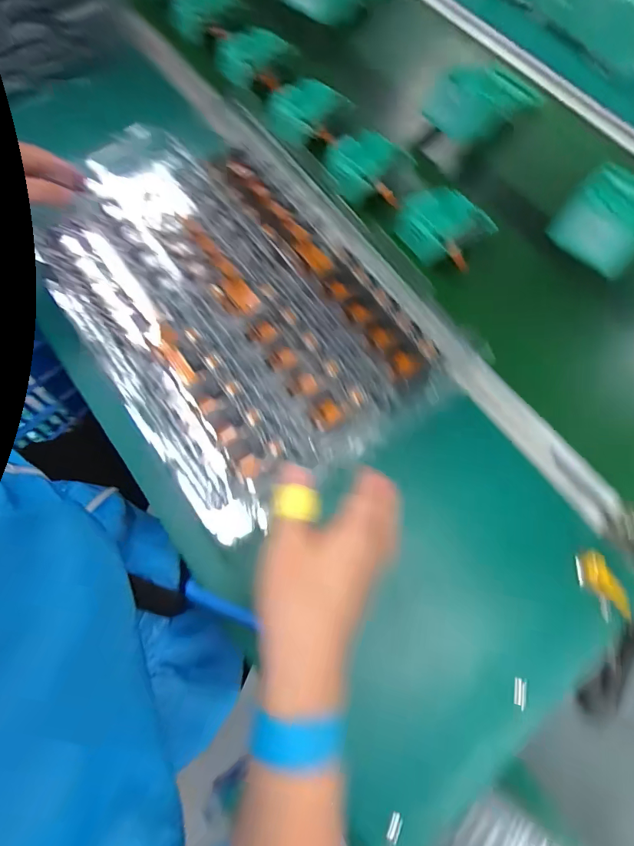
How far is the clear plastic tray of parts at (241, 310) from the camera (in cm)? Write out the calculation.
Opposite edges: (121, 133), (361, 456)
Physical span: about 37.4 cm
Apparent span = sqrt((361 - 121)^2 + (456 - 133)^2) = 402 px
Focal length: about 430 px
Depth = focal length * physical span / apparent span = 430 * 37.4 / 402 = 40.0 cm
